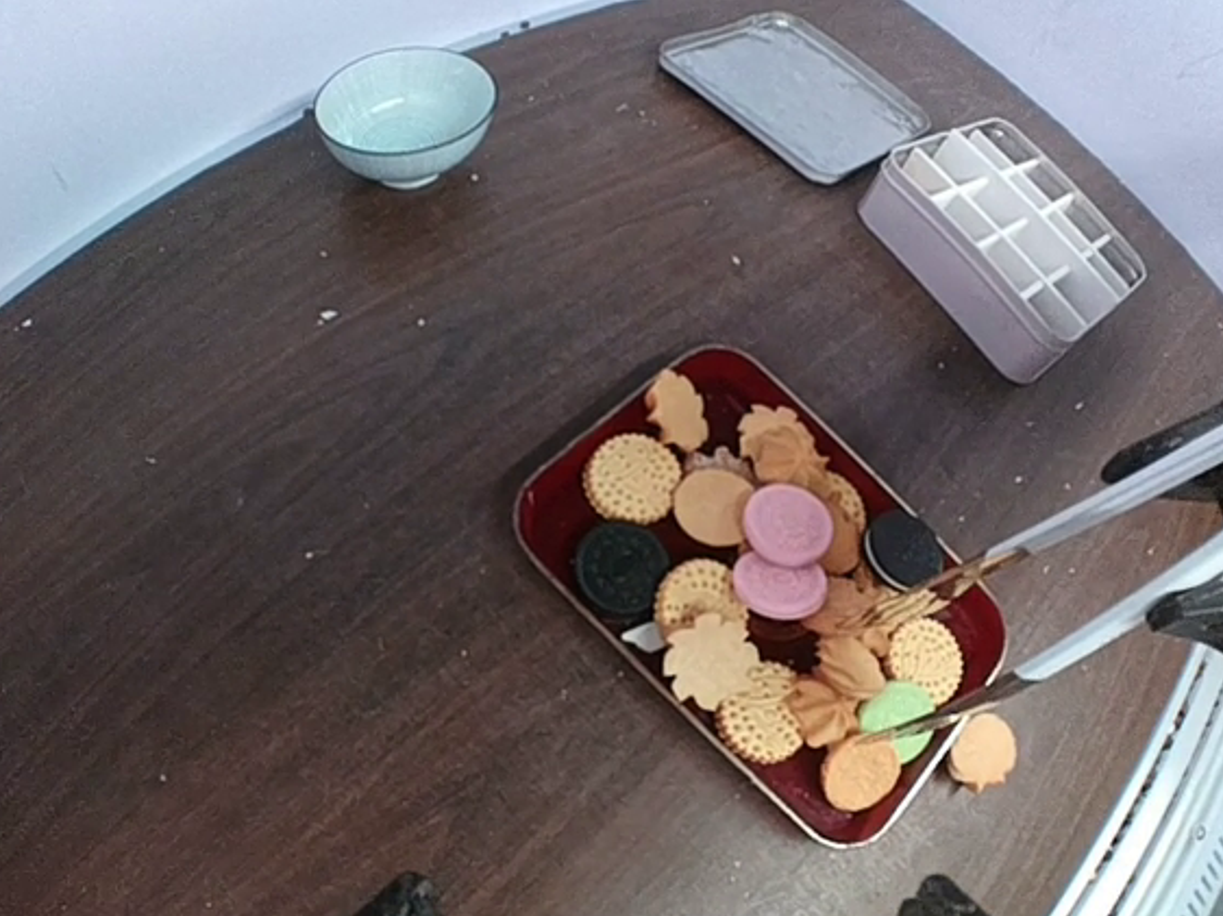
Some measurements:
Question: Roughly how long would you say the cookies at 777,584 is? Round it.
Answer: about 4 cm

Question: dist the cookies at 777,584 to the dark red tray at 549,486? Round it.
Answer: about 12 cm

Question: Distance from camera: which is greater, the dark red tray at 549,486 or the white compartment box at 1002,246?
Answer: the white compartment box

